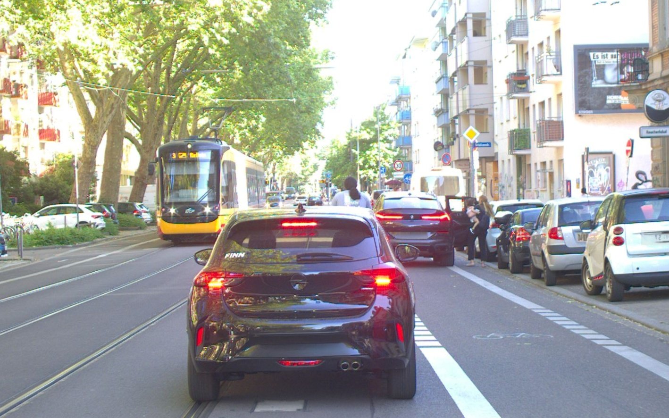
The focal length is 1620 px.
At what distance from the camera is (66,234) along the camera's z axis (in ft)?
200

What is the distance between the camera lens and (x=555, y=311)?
843 inches

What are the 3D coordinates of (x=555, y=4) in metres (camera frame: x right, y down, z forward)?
(9.17, -8.44, 67.12)

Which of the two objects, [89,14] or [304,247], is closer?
[304,247]

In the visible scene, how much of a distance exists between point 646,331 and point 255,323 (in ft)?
25.8

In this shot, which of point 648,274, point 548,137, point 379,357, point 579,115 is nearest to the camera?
point 379,357

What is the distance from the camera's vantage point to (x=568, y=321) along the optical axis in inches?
780

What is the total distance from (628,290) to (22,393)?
1148 cm

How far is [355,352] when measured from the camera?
11275 millimetres

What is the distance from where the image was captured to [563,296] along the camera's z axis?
2518cm

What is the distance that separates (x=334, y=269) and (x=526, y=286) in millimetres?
16862

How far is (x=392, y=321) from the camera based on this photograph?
1127cm

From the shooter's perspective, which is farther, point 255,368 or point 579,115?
point 579,115

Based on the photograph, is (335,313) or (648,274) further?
(648,274)

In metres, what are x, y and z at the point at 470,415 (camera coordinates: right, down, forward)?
(0.95, 1.44, 11.31)

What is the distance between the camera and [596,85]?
212 ft

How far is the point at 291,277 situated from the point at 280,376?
91 cm

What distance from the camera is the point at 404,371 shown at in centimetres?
1124

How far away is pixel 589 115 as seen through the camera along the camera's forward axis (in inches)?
2563

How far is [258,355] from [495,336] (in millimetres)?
6947

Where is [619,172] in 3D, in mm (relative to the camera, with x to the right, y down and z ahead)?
(11482, -1473, 65111)

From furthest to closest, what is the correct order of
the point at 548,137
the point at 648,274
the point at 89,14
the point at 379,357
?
1. the point at 548,137
2. the point at 89,14
3. the point at 648,274
4. the point at 379,357

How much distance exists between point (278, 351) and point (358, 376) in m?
0.59
